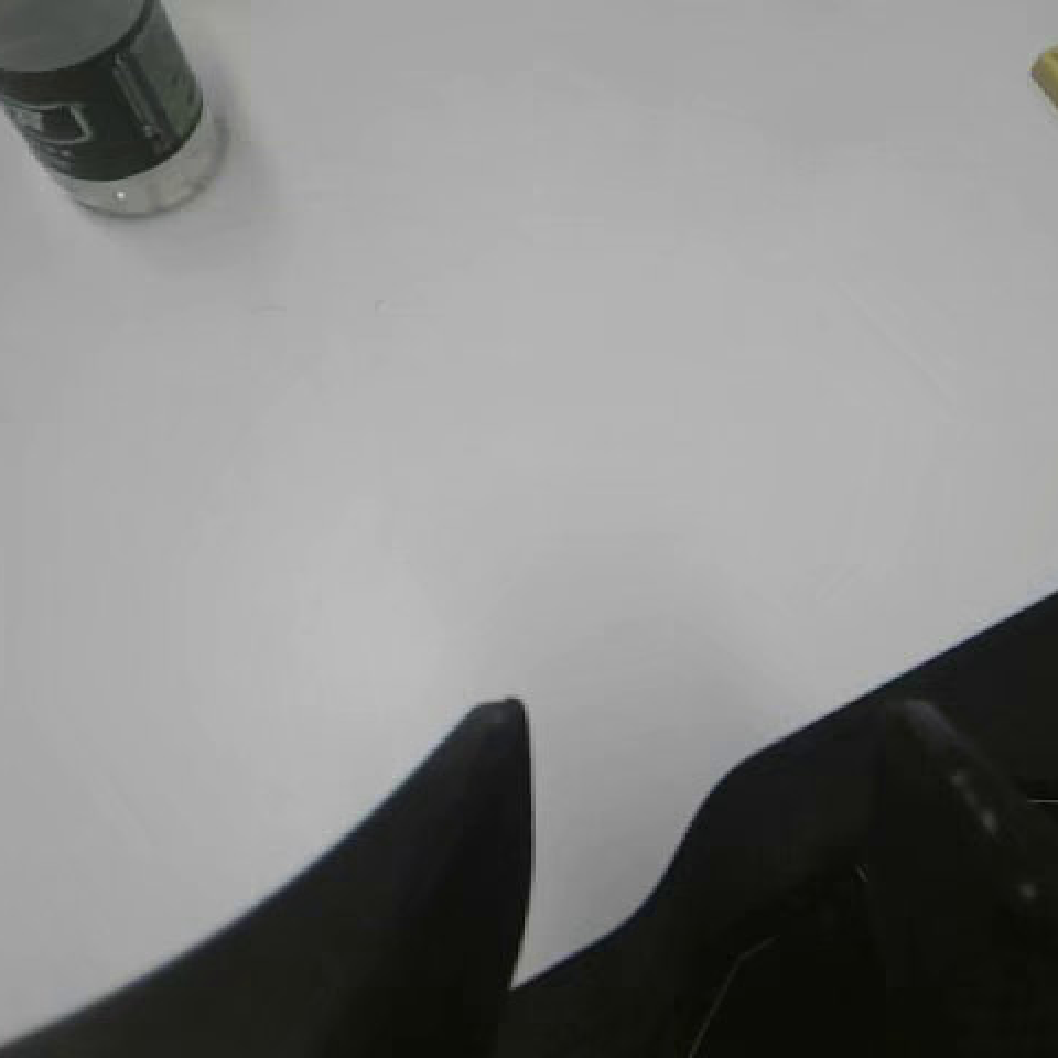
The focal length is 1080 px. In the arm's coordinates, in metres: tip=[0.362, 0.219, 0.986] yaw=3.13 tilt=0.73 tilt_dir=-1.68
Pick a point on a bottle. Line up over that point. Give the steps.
Bottle: pixel (93, 82)
Going straight down, the gripper lands at: (622, 862)
Error right in the image ≈ -0.161 m
Error up in the image ≈ 0.213 m
Image right, in the arm's axes = (cos(yaw), sin(yaw)) = (cos(3.13), sin(3.13)) = (-1.000, 0.012)
Image up, in the arm's axes = (-sin(yaw), cos(yaw)) = (-0.012, -1.000)
Move = error right × image right + error up × image up = -0.161 × (-1.000, 0.012) + 0.213 × (-0.012, -1.000) = (0.158, -0.215) m
Goal = tip + move = (0.362, 0.219) + (0.158, -0.215) = (0.520, 0.004) m
Distance to move = √(0.158² + (-0.215)²) = 0.267 m
Lined up before the move (within 0.02 m)? 0.267 ≥ 0.02, so no
